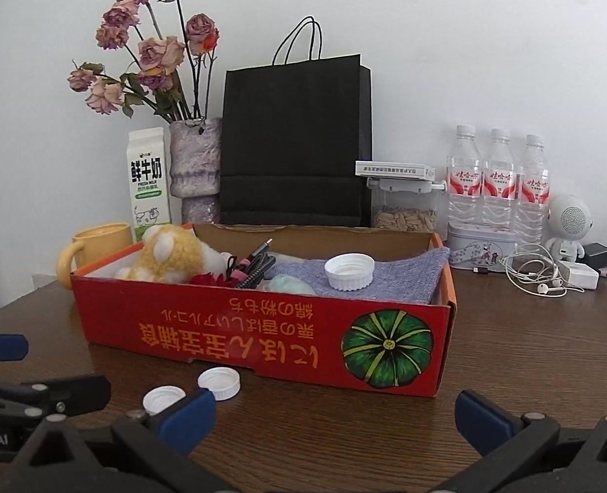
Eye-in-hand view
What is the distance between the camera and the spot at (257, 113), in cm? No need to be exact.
Roughly 61 centimeters from the viewpoint.
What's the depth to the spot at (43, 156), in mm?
Maybe 993 millimeters.
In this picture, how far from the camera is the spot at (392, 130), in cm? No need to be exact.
It's roughly 64 centimeters from the lens.
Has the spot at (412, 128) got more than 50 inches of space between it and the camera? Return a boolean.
false
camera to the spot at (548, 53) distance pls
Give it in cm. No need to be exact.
I'd say 51 centimeters.
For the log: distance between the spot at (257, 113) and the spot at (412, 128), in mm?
About 275 millimeters.
